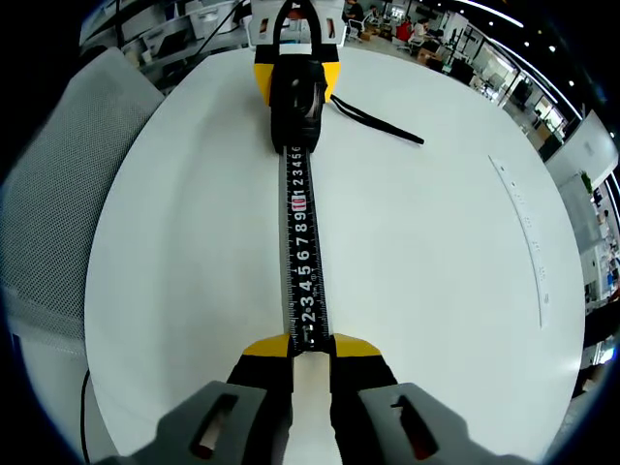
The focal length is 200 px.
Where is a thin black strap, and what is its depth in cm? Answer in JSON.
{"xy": [350, 110], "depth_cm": 22.0}
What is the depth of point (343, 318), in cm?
13.1
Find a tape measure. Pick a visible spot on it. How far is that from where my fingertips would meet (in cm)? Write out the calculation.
Where the fingertips would meet: at (319, 332), depth: about 12.5 cm
Tape measure: at (308, 326), depth: about 11.0 cm
Ahead = object depth - fingertip depth = 11.0 - 12.5 = -1.5 cm
Right of the fingertips: about -0.7 cm
Down from the fingertips: about -1.2 cm
Distance = sqrt(ahead^2 + right^2 + down^2) = sqrt((-1.5)^2 + (-0.7)^2 + (-1.2)^2) = 2.0 cm
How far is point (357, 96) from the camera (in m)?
0.240
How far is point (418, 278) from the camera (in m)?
0.145
